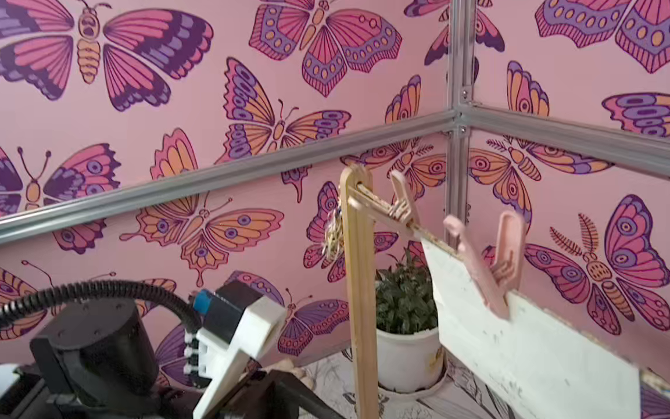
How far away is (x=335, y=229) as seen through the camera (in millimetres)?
383

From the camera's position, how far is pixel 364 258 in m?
0.387

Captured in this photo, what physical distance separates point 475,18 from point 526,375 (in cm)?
64.9

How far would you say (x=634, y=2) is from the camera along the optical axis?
496mm

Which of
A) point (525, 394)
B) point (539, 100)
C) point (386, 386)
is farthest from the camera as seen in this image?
point (386, 386)

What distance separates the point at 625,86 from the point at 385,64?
354mm

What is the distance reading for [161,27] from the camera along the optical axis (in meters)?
0.578

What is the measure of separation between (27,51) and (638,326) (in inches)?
35.73

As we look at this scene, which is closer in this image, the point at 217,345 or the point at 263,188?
the point at 217,345

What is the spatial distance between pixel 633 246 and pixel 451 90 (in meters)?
0.391

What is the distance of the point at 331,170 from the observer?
0.741 meters

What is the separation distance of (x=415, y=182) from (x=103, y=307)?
25.82 inches

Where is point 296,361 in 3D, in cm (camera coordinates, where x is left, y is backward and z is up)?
(8.6, -83.6, -31.3)

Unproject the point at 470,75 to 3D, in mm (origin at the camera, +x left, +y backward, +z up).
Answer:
(-247, -757, 226)

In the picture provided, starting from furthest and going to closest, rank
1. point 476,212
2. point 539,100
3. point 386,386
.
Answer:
1. point 476,212
2. point 386,386
3. point 539,100

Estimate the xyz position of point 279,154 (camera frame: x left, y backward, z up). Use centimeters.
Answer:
(9.6, -68.1, 8.6)

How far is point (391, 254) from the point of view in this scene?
85.2cm

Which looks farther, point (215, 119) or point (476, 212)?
point (476, 212)

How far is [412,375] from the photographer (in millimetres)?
657

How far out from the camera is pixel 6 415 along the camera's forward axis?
0.860ft

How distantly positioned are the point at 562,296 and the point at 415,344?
26.7 cm

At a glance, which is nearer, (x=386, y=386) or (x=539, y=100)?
(x=539, y=100)

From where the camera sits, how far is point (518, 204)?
0.721m
